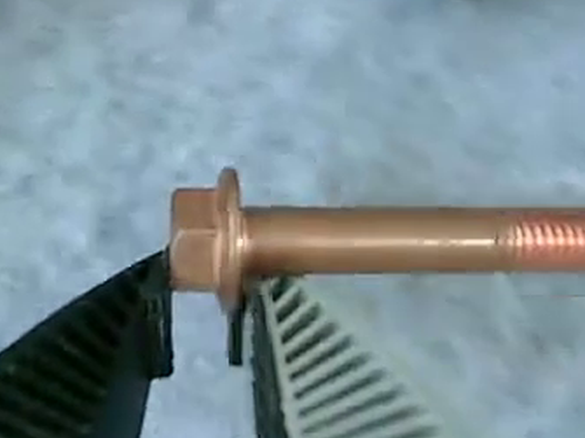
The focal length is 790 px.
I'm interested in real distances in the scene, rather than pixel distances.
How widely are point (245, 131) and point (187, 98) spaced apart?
0.01 m

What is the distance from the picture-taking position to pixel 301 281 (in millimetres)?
116

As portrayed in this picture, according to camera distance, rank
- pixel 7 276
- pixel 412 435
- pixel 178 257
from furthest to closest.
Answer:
pixel 7 276 → pixel 178 257 → pixel 412 435

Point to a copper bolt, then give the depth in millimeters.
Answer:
(425, 243), 114 millimeters

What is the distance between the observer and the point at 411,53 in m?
0.12

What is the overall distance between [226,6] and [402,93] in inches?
1.22

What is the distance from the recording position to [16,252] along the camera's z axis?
0.465 feet

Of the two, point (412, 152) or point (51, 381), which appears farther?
point (412, 152)

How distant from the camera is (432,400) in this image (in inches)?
3.77

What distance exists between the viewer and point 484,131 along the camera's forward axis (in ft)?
0.42

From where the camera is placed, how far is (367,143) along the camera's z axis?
13.0 cm

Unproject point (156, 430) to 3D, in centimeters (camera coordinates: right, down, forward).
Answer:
(-2.7, 4.2, 16.0)

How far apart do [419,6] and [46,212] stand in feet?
0.24

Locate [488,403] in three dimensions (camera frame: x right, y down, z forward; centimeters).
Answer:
(3.5, 3.3, 15.3)

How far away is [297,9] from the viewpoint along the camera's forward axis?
4.75 inches

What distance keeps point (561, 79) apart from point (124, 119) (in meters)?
0.07

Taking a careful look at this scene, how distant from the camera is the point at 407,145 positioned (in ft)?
0.43

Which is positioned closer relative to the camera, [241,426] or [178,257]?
[178,257]
